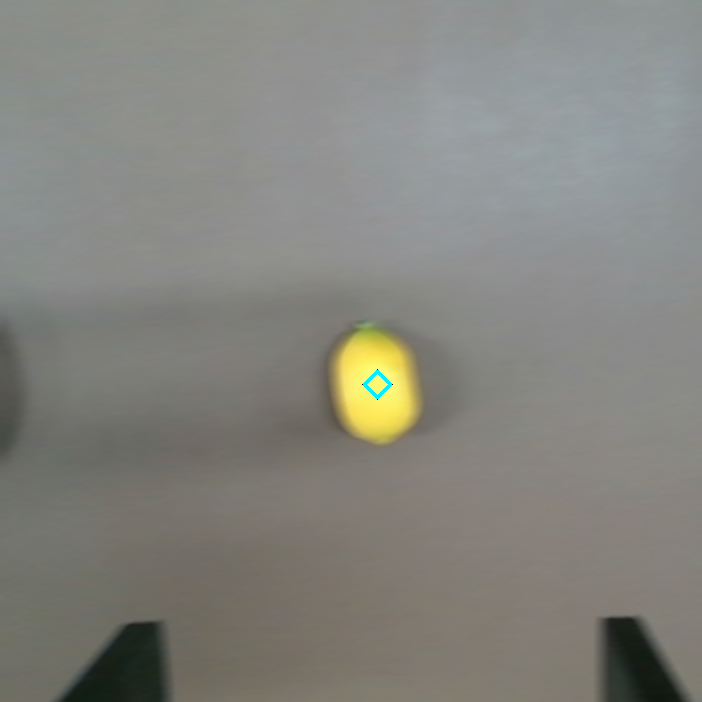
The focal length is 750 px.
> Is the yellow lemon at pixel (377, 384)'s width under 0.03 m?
no
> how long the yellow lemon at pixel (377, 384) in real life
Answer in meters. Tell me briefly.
Around 0.094 m, longest side.
